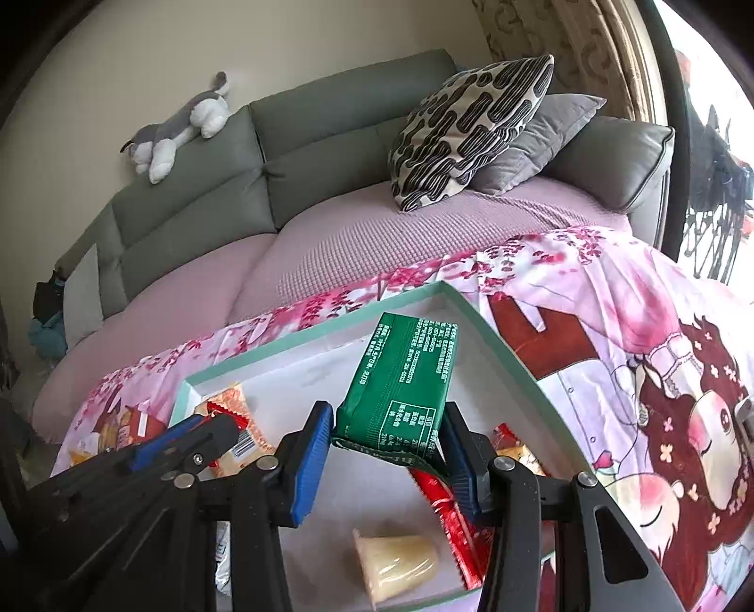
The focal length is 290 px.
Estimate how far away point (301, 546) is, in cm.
14.1
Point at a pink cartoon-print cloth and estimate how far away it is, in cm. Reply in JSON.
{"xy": [629, 341], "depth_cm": 18.1}
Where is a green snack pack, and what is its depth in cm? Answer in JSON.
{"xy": [389, 417], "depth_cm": 10.6}
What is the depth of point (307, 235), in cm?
56.9
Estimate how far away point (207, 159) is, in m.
0.772
